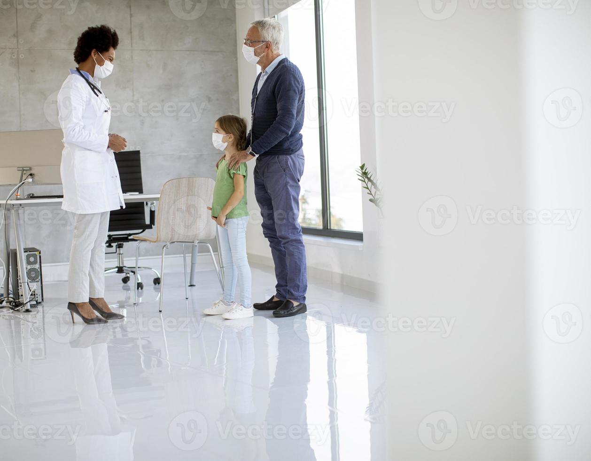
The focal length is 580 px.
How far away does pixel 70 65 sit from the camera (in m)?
5.57

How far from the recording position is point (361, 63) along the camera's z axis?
396 centimetres

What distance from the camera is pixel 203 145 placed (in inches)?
242

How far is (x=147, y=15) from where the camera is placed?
5902 mm

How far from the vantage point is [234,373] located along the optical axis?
2111mm

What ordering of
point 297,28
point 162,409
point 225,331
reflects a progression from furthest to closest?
point 297,28, point 225,331, point 162,409

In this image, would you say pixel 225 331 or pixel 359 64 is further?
pixel 359 64

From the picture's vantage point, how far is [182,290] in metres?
4.26

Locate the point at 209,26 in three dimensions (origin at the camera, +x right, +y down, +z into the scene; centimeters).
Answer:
(-91, -216, 614)

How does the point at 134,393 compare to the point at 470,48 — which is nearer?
the point at 470,48

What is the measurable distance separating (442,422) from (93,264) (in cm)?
290

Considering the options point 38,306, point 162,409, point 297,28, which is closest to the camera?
point 162,409

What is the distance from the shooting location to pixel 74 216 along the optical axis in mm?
3021

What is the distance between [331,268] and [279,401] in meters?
2.80

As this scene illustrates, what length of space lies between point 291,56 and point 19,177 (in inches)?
108

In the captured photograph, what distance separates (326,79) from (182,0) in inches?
82.4

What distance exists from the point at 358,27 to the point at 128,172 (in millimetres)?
2364

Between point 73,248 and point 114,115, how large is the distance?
3.19 m

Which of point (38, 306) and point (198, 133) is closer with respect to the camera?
point (38, 306)

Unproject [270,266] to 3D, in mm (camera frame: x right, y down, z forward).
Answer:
(-240, 354, 5633)

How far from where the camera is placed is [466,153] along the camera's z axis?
404 millimetres

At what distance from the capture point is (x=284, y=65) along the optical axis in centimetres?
296

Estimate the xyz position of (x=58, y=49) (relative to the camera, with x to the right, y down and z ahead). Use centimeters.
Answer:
(-227, -174, 555)
